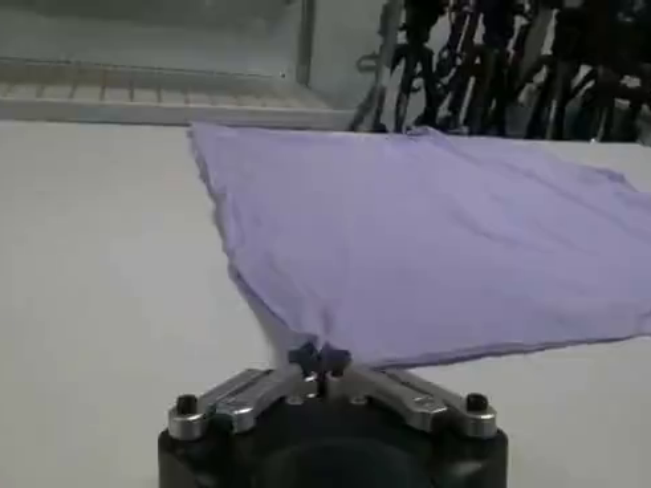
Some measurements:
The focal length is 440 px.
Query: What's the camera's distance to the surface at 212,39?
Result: 118.6 cm.
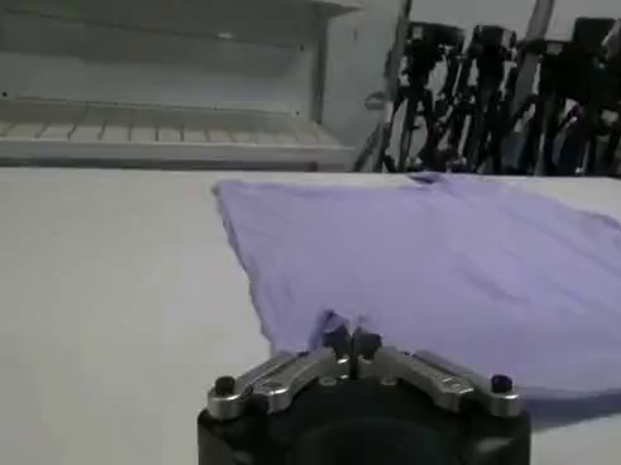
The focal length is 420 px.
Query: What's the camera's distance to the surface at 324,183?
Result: 63.4 cm.
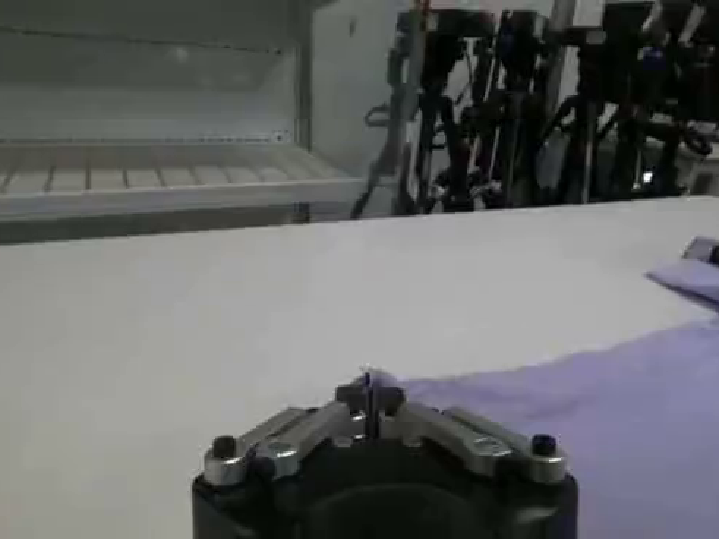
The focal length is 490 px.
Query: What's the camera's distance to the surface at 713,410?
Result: 27.7 cm.
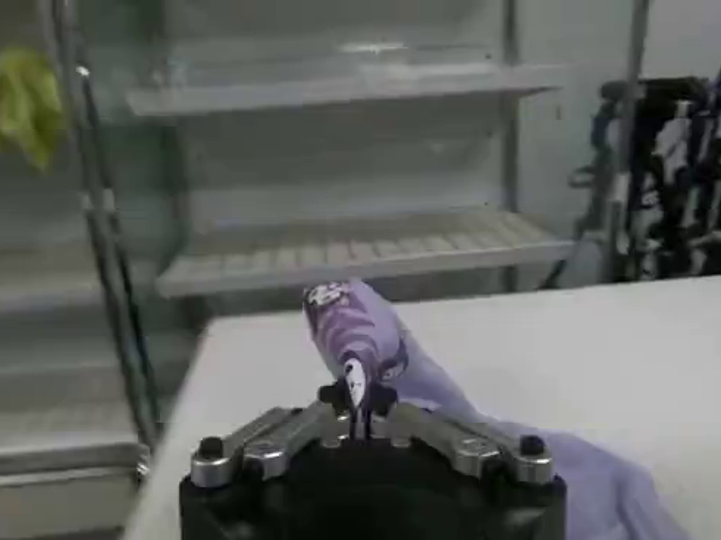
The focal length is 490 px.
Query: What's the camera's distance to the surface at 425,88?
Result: 94.7 cm.
